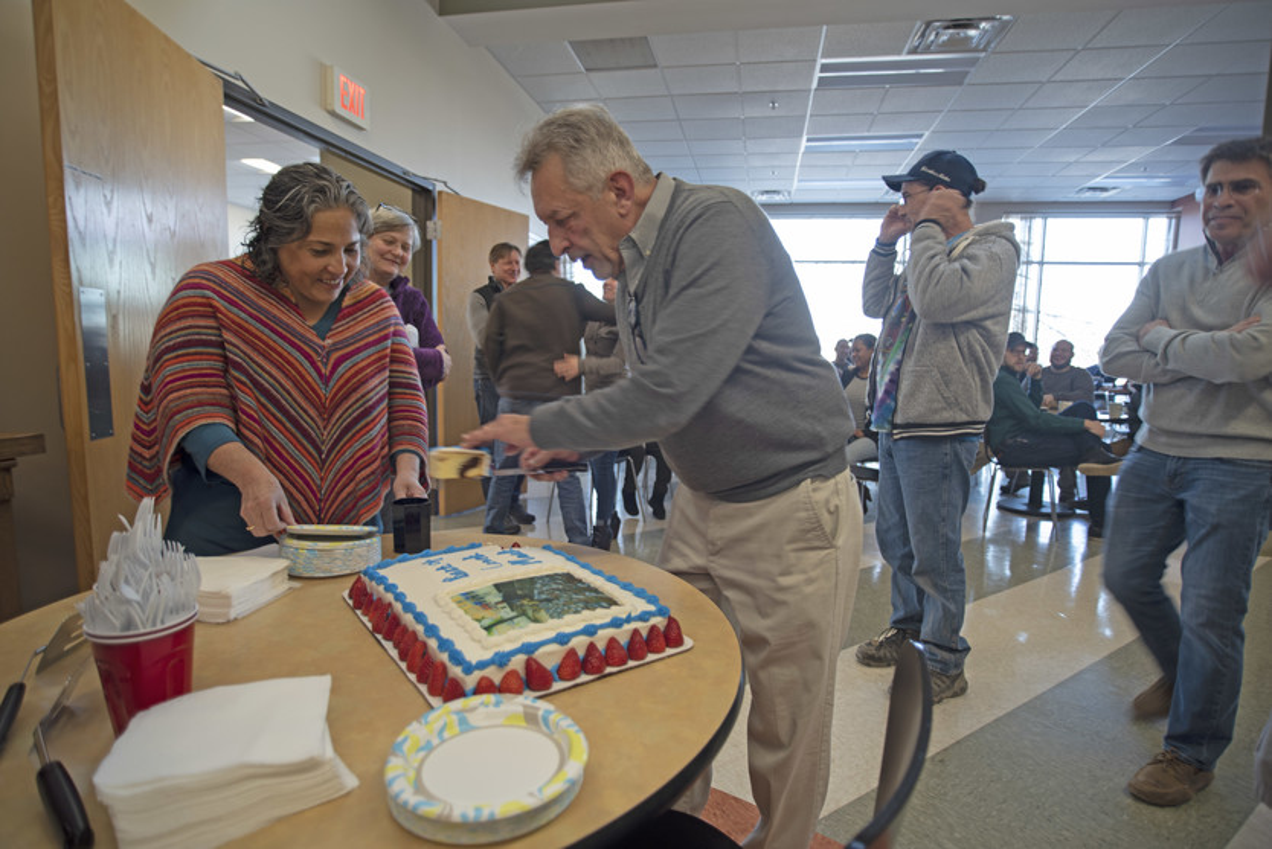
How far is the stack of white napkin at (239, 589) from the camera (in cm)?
96.8
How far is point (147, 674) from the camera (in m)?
0.63
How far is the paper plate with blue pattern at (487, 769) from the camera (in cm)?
57.0
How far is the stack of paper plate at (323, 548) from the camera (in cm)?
110.4
